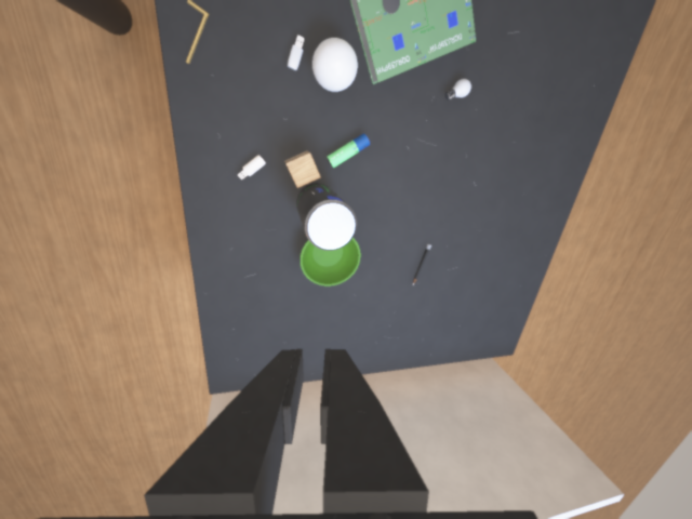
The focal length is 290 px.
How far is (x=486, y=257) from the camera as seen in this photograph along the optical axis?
0.60m

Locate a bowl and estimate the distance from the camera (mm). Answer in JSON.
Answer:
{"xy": [330, 263], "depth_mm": 512}

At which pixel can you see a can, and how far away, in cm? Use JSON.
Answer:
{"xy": [325, 216], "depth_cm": 35.2}

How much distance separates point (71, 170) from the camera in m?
0.92

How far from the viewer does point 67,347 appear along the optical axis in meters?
1.15

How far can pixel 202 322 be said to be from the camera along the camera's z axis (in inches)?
19.82

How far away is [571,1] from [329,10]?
37.2 cm

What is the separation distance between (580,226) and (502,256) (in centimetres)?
134.6

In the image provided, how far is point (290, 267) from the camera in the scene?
19.74 inches

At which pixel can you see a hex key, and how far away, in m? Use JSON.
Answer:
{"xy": [199, 30], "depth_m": 0.344}

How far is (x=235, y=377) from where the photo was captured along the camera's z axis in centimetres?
56.9

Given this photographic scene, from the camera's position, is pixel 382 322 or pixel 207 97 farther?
pixel 382 322

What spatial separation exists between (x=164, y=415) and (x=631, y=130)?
2.63 m

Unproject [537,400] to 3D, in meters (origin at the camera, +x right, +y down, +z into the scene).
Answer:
(1.447, 1.064, 2.194)

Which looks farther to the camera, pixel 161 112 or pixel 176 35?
pixel 161 112

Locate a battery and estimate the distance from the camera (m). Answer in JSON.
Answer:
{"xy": [348, 150], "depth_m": 0.428}

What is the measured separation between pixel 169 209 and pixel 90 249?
1.013 feet

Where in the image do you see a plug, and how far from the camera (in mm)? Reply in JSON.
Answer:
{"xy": [252, 167], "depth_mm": 410}

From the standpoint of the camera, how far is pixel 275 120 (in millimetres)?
405

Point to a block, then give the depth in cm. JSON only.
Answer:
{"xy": [303, 169], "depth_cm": 40.6}

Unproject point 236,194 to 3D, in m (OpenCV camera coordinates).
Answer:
(-0.163, -0.097, 0.431)

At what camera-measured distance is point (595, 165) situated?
4.673 feet

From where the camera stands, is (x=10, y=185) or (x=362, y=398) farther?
(x=10, y=185)
